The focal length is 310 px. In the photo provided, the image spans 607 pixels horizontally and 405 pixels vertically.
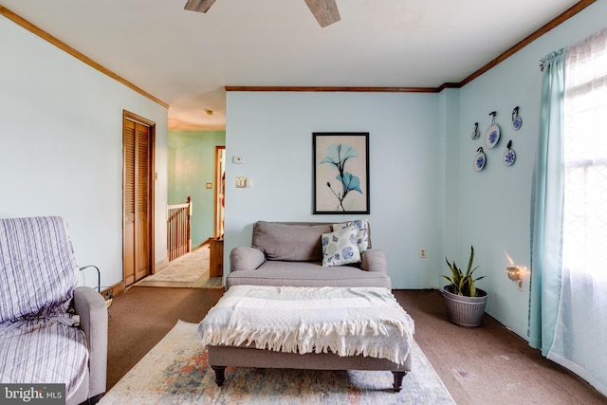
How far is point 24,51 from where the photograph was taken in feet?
7.59

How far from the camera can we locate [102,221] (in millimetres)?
3244

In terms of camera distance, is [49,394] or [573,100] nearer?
[49,394]

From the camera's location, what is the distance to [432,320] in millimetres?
2857

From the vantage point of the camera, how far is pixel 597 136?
1.87 m

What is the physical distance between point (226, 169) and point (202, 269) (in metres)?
1.81

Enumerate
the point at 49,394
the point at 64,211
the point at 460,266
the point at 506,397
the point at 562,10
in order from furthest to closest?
the point at 460,266 > the point at 64,211 > the point at 562,10 > the point at 506,397 > the point at 49,394

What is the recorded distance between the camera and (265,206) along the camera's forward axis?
146 inches

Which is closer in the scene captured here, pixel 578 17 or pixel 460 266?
pixel 578 17

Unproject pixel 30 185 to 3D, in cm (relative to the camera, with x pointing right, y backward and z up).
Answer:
(-209, -236, 13)

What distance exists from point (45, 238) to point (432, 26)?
10.0 feet

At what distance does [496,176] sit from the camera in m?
2.89

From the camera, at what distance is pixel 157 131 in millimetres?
4312

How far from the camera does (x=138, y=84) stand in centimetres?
365

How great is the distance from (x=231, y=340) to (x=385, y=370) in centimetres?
89

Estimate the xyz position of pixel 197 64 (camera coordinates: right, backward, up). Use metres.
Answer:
(-1.04, -3.02, 1.36)

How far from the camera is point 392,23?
7.46 ft

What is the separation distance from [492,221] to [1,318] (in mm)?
3690

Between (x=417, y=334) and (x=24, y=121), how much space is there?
350cm

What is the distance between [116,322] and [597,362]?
3.56 meters

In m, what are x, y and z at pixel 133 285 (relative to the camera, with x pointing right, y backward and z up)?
(-2.11, -3.82, -1.02)

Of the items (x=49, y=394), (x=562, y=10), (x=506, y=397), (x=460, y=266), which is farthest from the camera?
(x=460, y=266)

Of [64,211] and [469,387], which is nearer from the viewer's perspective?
[469,387]
